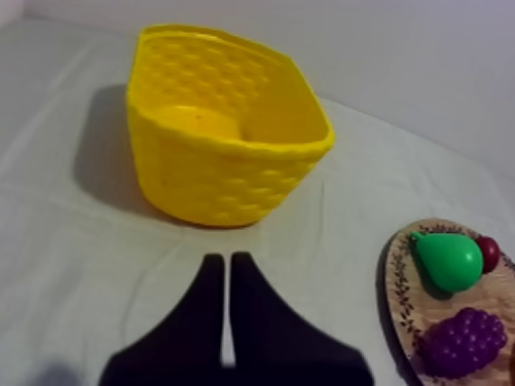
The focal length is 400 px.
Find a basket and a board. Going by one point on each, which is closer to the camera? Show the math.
Basket: at (226, 164), depth: about 32.3 cm
Board: at (513, 295), depth: about 44.3 cm
Depths: 32.3 < 44.3
Answer: basket
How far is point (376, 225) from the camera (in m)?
0.480
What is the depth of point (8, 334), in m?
0.255
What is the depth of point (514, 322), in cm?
40.2
